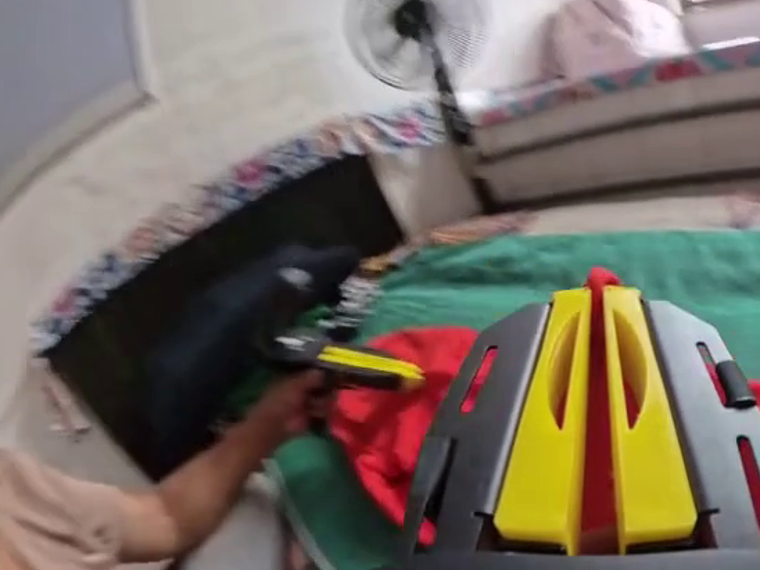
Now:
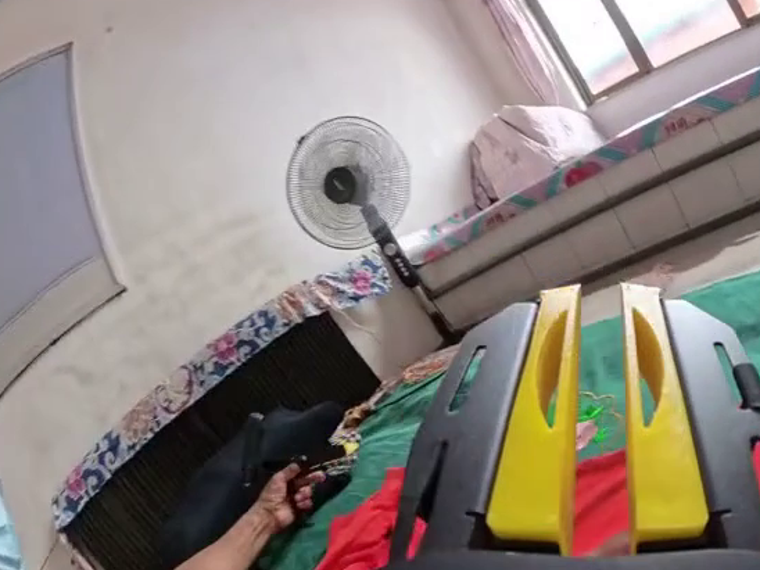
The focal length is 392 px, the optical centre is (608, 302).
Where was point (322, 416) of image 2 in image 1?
[339, 261]
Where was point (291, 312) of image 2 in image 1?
[328, 146]
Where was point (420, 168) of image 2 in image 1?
[495, 25]
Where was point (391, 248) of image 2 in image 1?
[449, 99]
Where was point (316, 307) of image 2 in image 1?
[356, 145]
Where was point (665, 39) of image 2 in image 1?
out of view
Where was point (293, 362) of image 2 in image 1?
[319, 197]
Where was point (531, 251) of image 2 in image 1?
[598, 140]
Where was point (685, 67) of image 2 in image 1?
out of view
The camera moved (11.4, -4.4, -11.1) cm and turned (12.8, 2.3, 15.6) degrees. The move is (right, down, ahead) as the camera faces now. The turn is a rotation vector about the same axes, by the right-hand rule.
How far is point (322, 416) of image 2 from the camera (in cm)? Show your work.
In image 1: (339, 261)
Lens distortion: too large to triangulate
Depth ~ 95.0 cm
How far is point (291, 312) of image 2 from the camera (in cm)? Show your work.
In image 1: (328, 146)
Lens distortion: too large to triangulate
Depth ~ 142.5 cm
